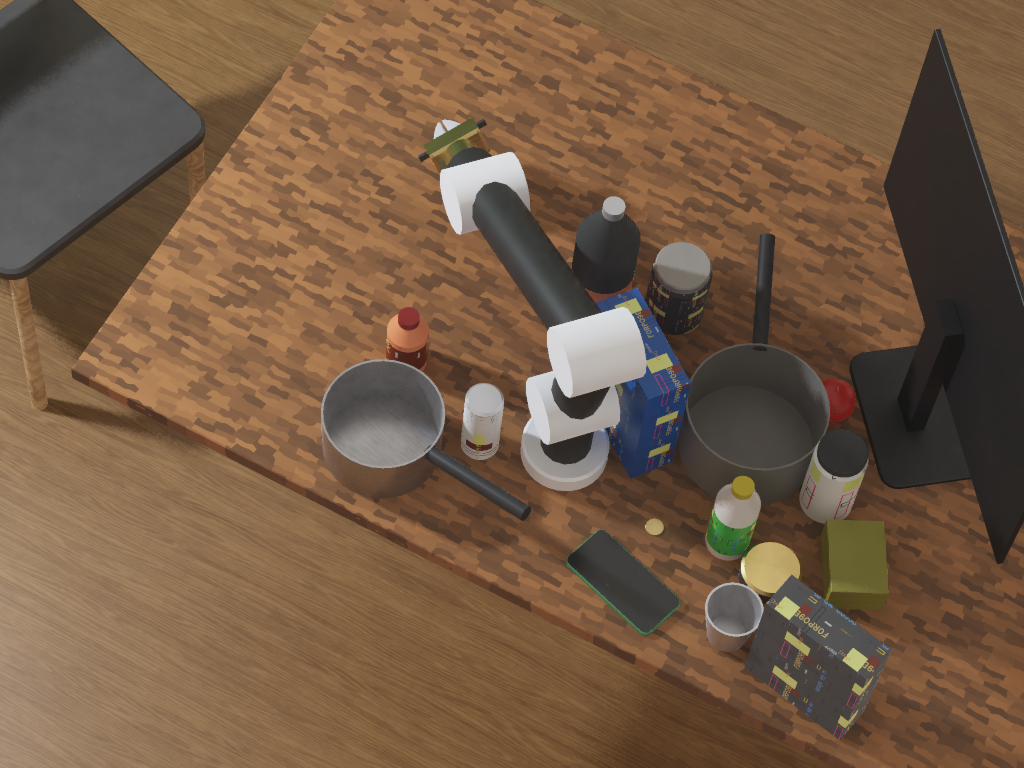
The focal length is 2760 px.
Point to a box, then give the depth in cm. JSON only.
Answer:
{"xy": [816, 657], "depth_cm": 355.9}

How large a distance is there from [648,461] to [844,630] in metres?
0.433

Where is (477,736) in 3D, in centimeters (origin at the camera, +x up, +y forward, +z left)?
(-57.8, 453.0, 5.7)

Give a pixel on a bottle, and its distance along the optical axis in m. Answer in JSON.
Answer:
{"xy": [408, 338], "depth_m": 3.834}

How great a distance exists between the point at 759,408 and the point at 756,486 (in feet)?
0.553

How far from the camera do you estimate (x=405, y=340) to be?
3836 mm

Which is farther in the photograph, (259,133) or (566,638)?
(566,638)

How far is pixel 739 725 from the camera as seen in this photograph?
179.88 inches

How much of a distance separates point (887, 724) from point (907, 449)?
16.44 inches

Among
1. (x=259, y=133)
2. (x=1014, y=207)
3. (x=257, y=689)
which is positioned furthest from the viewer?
(x=1014, y=207)

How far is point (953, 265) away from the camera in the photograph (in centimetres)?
368.8

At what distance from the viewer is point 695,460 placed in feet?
12.520

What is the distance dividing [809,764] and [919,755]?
0.873 metres

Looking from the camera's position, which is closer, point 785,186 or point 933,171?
point 933,171

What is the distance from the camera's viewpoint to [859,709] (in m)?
3.648

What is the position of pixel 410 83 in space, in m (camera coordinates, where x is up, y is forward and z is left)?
(0.453, 4.165, 0.153)

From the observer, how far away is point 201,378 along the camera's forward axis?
3893mm

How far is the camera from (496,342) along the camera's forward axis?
395.2 cm

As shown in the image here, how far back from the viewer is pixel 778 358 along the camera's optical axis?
3.861m
